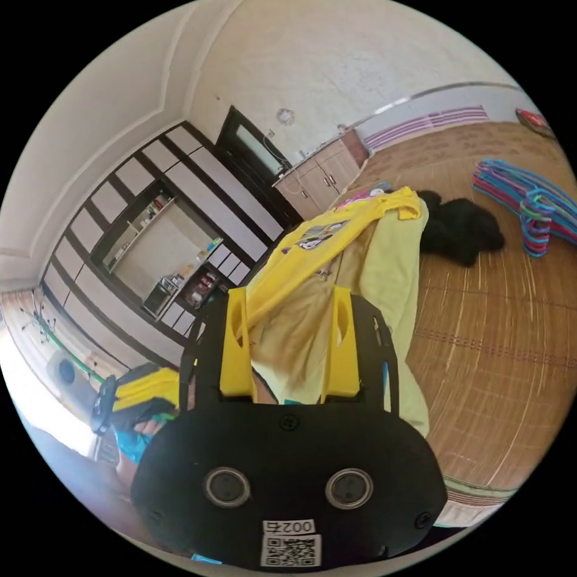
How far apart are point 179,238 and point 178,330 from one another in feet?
5.46

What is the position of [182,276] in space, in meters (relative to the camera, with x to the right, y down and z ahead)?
(-1.938, -0.227, 2.782)

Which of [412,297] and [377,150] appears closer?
[412,297]

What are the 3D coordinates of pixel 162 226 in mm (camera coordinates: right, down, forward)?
(-2312, -1135, 2542)

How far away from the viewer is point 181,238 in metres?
2.76

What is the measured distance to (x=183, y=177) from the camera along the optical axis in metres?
2.27

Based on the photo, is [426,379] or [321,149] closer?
[426,379]

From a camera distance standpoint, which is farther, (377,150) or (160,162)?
(160,162)

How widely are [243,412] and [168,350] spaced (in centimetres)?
338.9

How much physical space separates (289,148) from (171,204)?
2304 mm

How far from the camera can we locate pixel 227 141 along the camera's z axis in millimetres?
2318

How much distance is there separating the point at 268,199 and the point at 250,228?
2.205 feet

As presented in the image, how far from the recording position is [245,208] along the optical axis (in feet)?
9.54

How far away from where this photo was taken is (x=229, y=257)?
2.85m

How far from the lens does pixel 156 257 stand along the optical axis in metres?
2.54

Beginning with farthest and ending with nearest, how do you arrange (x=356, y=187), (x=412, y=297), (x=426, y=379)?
(x=356, y=187)
(x=412, y=297)
(x=426, y=379)

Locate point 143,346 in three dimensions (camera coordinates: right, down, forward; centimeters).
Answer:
(-253.7, 99.5, 226.3)

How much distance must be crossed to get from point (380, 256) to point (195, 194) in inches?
125.00

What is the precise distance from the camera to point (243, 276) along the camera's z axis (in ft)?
9.89

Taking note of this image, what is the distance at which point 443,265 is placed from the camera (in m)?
0.27

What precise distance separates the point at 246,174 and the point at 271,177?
1.671 feet

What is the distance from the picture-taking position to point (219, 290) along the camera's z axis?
2964 millimetres

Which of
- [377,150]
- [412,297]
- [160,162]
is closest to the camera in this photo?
[412,297]
